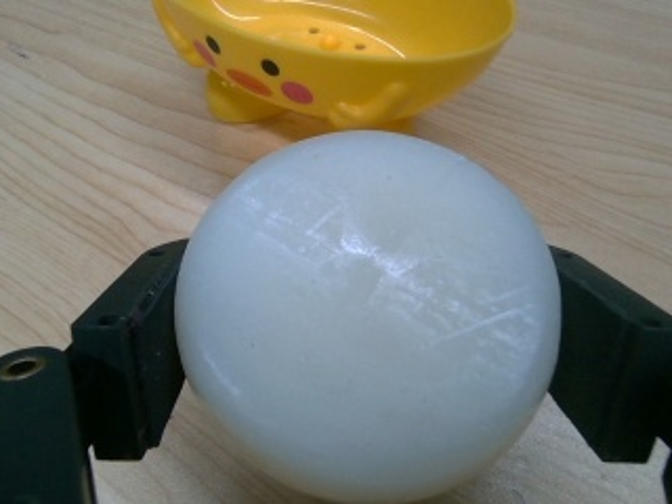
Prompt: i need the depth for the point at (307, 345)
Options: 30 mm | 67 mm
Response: 67 mm

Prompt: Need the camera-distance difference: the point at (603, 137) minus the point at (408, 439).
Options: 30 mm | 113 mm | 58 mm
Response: 113 mm

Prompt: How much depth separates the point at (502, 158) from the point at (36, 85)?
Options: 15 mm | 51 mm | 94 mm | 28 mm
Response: 28 mm

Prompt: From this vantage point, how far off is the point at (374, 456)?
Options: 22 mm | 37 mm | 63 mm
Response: 63 mm

